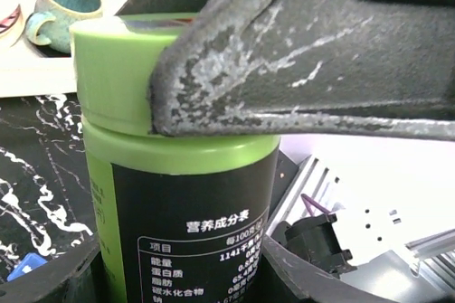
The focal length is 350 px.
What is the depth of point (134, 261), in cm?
8.9
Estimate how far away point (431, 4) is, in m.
0.06
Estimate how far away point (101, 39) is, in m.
0.06
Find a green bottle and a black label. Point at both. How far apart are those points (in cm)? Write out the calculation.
Green bottle: pixel (181, 203), depth: about 7.7 cm
Black label: pixel (194, 228), depth: about 8.0 cm
Gap across the image: about 0.7 cm
Depth gap = 8.0 - 7.7 = 0.3 cm
Total distance = sqrt(gap across the image^2 + depth gap^2) = sqrt(0.7^2 + 0.3^2) = 0.8 cm
